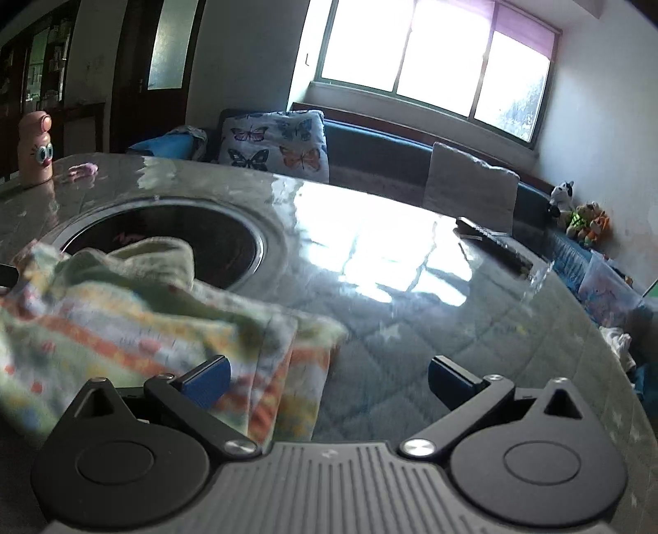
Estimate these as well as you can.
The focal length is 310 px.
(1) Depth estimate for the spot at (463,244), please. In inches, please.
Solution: 18.0 in
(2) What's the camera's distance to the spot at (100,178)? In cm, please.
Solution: 42.3 cm
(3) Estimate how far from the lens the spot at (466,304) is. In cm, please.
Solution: 30.5 cm
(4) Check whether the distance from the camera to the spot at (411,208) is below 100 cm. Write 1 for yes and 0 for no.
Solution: 1
